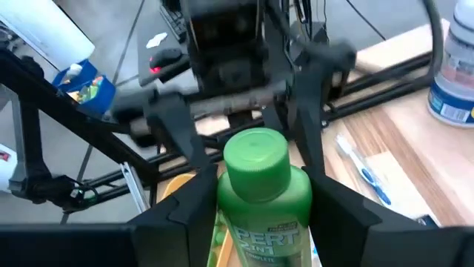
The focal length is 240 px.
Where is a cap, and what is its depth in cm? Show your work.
Pixel: (255, 149)
Edges: (252, 128), (262, 201)
Size in the image = √((262 - 252)² + (201 - 128)²) = 74 px
Real size ≈ 2.5 cm
Distance = focal length · real size / size in the image = 240 · 2.5 / 74 = 8.1 cm
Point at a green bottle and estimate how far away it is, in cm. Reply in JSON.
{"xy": [264, 189], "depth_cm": 7.7}
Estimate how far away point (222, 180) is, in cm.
9.1
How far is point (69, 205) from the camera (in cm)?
61.1
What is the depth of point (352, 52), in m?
0.169
